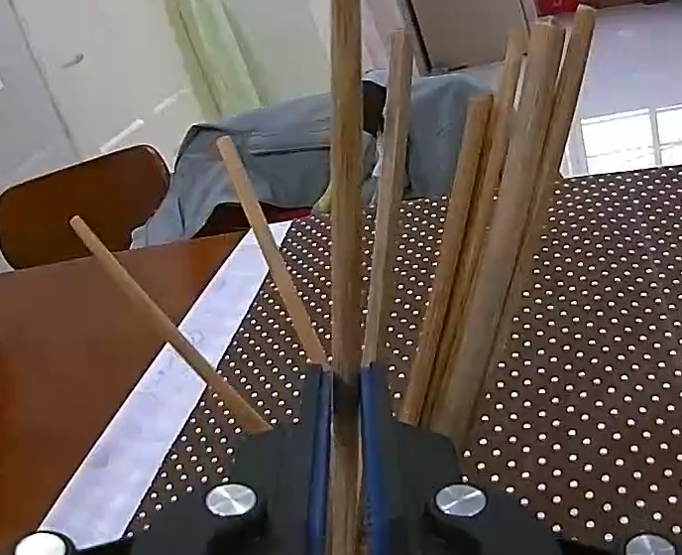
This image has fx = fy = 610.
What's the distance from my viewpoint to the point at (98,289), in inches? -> It's 24.6 in away.
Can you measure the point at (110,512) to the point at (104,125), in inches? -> Approximately 53.8 in.
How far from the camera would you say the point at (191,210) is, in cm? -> The point at (191,210) sits about 72.8 cm away.
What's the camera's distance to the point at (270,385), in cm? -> Around 40.1 cm.
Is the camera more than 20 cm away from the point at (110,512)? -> Yes
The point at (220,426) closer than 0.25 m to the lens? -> No
